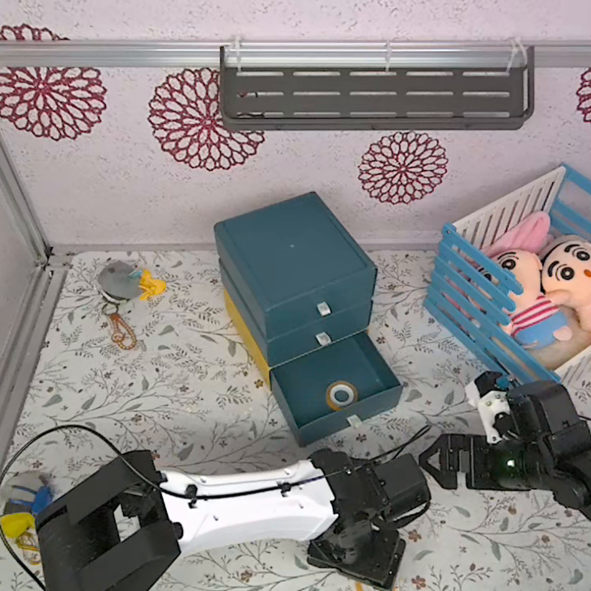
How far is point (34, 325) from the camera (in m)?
1.142
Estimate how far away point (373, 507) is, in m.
0.595
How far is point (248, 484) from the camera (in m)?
0.529
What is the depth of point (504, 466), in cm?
71.1
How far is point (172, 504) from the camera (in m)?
0.471
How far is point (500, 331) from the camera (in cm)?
99.7
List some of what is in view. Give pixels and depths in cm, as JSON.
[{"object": "teal drawer cabinet", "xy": [299, 288], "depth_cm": 86.9}, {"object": "yellow tape roll", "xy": [339, 395], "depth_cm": 101.2}, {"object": "blue white toy crib", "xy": [533, 279], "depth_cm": 98.8}, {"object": "grey plush duck toy", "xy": [118, 278], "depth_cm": 109.9}, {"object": "red beaded keychain strap", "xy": [121, 333], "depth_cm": 110.4}, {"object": "pink plush doll", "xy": [535, 316], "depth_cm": 98.1}]
